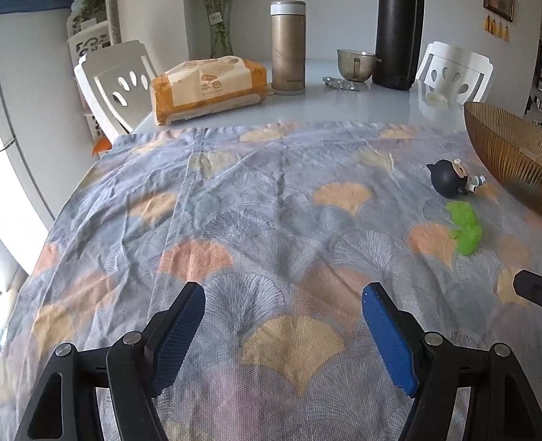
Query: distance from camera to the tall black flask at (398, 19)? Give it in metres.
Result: Close to 0.424 metres.
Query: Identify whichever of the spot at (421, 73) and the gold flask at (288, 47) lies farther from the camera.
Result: The spot at (421, 73), it's more distant.
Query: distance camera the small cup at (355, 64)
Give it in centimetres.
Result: 53.7 centimetres or so.
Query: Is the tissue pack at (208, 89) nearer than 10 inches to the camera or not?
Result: no
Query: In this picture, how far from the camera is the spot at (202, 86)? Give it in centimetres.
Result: The depth is 36.6 centimetres.
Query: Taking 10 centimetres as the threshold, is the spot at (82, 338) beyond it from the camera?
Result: yes
